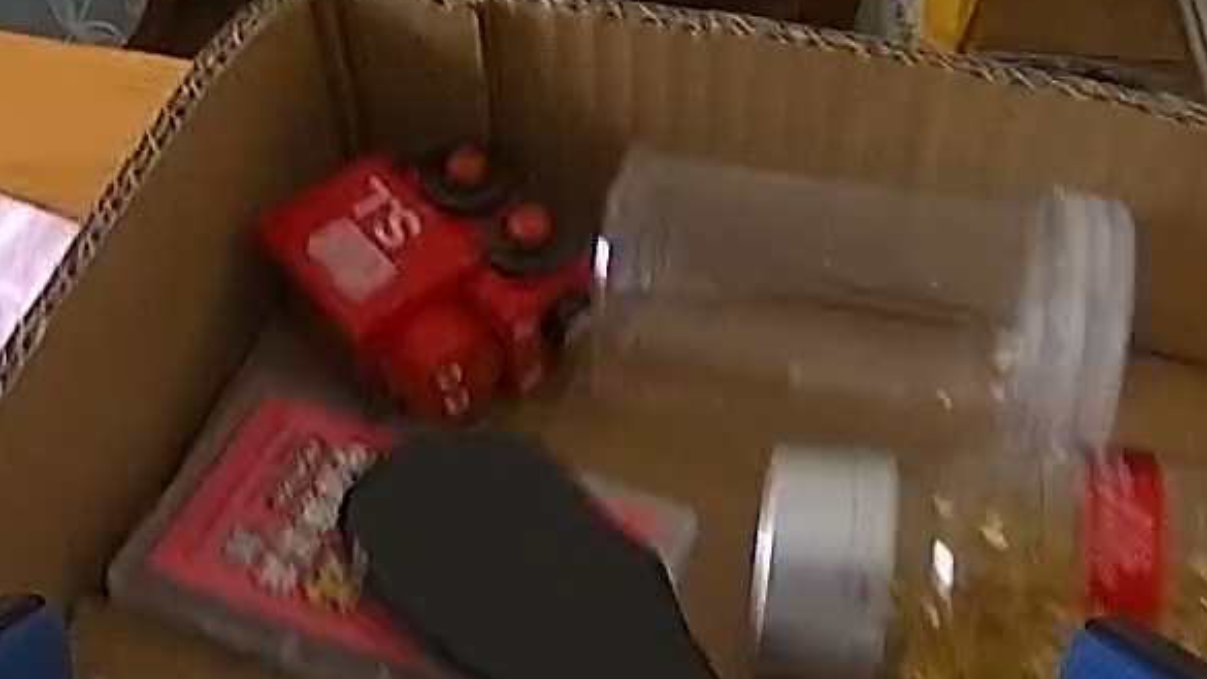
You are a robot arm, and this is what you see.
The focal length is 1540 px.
Input: Give me the range from the camera to the red toy.
A. 21.8 in
B. 10.9 in
C. 15.5 in
D. 7.7 in
Output: B. 10.9 in
Input: Confirm or deny: the red toy is wider than 0.8 in.
A. No
B. Yes
Output: B. Yes
